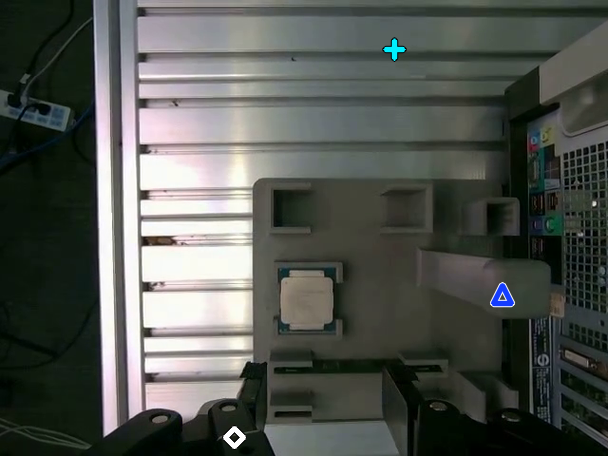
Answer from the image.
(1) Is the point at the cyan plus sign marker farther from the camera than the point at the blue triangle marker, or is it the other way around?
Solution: the point at the cyan plus sign marker
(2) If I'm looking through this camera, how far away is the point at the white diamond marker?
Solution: 8.7 centimetres
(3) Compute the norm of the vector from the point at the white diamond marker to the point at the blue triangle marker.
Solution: 15.4 centimetres
